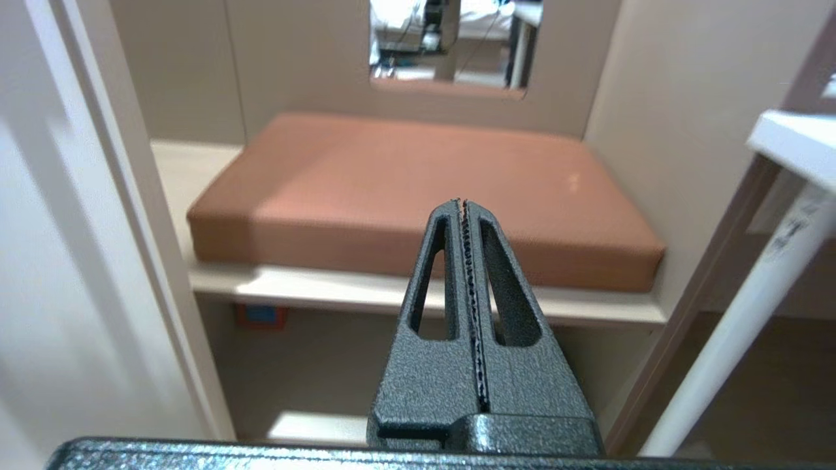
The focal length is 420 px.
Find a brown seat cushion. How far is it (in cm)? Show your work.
Pixel: (321, 201)
Endpoints: (212, 184), (640, 215)
Apparent size = sqrt((640 - 212)^2 + (215 - 184)^2) = 429 px
Real size: about 67.2 cm
Distance = focal length * real size / apparent size = 420 * 67.2 / 429 = 65.8 cm
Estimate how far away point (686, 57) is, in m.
0.591
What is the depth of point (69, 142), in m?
0.361
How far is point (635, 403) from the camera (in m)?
0.704
